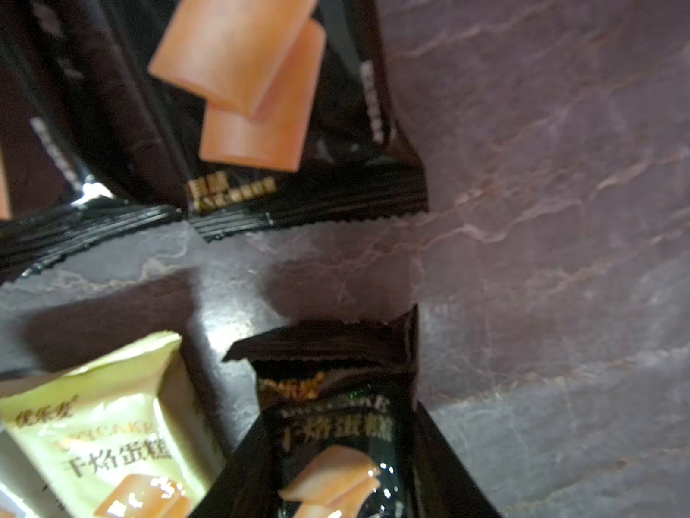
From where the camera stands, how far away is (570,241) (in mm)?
84

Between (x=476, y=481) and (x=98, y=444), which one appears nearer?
(x=98, y=444)

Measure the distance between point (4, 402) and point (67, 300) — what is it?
1.09 inches

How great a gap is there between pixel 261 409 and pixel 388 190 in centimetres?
5.8

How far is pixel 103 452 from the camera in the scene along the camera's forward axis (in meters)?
0.08

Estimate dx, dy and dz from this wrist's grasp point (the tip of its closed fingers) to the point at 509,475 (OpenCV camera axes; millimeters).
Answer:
(67, 31, 23)

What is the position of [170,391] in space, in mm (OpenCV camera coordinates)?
(-49, 35, 82)

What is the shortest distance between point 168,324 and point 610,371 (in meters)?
0.15

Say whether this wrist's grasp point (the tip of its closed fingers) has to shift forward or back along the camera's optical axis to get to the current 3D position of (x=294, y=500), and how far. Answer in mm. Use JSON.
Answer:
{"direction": "back", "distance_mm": 23}

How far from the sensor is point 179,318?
0.282ft

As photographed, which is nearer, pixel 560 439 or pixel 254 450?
pixel 254 450

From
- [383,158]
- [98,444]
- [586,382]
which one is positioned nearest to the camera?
[383,158]

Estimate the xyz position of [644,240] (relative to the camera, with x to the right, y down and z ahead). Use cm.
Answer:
(8.6, -0.5, 8.5)

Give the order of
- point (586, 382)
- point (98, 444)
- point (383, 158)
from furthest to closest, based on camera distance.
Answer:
point (586, 382), point (98, 444), point (383, 158)

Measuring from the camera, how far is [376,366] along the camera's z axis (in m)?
0.07

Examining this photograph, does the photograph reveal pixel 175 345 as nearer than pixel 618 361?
Yes

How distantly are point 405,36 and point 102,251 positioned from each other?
9.1cm

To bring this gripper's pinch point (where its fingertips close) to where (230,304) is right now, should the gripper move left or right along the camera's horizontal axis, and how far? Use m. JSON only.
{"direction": "left", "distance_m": 0.032}

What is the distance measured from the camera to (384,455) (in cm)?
7.2

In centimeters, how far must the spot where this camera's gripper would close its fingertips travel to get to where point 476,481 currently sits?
6.7

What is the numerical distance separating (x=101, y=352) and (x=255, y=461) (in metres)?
0.06

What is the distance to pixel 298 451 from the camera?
2.85 inches

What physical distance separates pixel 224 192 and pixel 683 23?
0.11 metres

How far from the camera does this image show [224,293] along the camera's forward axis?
0.274 feet

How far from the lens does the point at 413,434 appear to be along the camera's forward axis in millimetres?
81

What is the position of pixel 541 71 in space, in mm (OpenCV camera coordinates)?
(46, -41, 68)

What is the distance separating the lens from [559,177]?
77 mm
